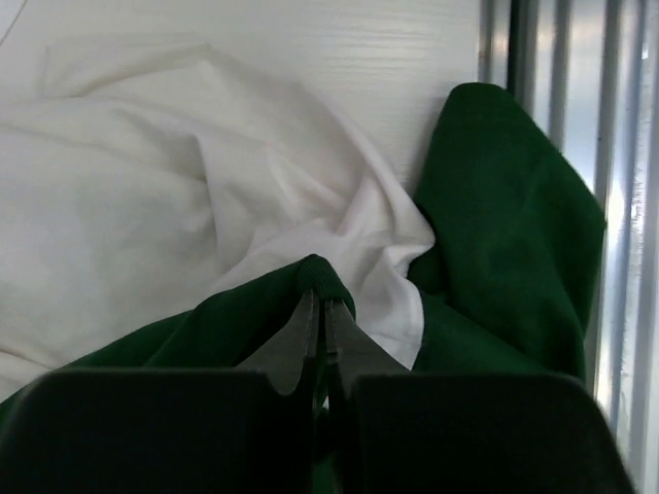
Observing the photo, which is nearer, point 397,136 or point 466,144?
point 466,144

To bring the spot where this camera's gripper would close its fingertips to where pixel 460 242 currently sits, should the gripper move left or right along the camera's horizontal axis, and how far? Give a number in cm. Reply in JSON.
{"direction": "right", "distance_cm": 6.6}

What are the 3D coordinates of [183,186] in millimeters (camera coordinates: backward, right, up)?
(-208, -77, 33)

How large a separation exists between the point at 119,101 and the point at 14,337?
0.457 feet

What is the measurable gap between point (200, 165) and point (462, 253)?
139 millimetres

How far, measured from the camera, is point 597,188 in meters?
0.232

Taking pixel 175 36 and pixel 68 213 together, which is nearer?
pixel 68 213

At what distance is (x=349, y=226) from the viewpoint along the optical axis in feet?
0.665

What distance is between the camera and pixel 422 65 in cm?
23.1

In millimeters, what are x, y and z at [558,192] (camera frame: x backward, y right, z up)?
(-212, 121, 31)

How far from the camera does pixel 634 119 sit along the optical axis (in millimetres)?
231

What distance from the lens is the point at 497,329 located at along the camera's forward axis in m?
0.203

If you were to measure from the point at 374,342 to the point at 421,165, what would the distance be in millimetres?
161

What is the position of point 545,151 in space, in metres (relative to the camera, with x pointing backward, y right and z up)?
(-0.209, 0.112, 0.052)

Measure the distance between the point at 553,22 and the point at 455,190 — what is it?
124 mm

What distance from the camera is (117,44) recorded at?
22.9cm

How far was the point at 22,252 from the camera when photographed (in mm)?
203

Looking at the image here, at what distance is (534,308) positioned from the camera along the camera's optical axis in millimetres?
203

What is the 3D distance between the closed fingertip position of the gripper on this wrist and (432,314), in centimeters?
5.9

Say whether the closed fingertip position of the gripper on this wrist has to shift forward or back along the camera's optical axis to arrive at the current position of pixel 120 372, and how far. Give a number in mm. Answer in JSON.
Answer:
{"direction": "back", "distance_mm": 115}

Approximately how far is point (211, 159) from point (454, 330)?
0.142 meters

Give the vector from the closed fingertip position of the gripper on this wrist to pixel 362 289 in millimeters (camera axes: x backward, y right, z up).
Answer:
(-50, 18, 0)

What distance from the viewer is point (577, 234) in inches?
8.42

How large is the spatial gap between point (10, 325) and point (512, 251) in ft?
0.879
